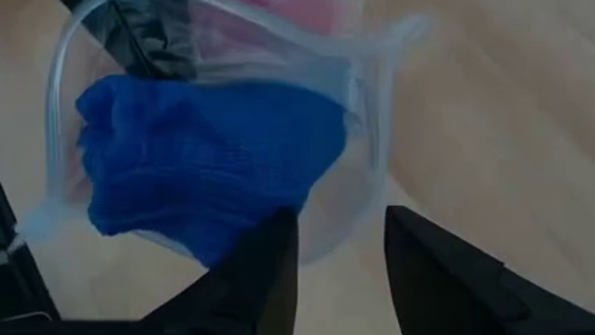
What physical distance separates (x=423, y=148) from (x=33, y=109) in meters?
0.302

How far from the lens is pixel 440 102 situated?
0.271 metres

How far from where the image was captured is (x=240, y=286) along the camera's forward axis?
0.067m

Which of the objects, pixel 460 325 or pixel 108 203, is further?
pixel 108 203

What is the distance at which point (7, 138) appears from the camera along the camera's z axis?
1.226 feet

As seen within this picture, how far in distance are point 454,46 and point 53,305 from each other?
0.321m

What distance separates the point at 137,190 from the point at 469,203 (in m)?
0.199

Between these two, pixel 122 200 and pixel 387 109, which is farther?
pixel 387 109

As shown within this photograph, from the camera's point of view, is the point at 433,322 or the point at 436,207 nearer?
the point at 433,322

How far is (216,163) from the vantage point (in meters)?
0.111

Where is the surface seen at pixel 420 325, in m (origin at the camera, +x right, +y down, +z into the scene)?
(0.022, 0.028, 0.085)

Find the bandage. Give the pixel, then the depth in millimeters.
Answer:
(196, 164), 111 millimeters

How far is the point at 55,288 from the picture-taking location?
1.109ft

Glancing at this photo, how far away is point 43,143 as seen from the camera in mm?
361

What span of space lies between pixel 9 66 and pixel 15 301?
19.1 centimetres

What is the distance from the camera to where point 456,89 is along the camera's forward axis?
0.884 ft

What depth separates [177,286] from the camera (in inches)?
12.11

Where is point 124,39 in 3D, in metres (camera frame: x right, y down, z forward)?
(-0.040, -0.029, 0.106)
